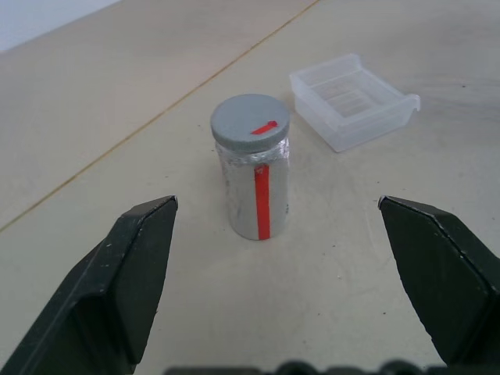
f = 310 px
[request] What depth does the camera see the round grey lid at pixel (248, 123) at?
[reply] about 18.4 cm
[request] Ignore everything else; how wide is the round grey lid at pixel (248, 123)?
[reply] about 4.6 cm
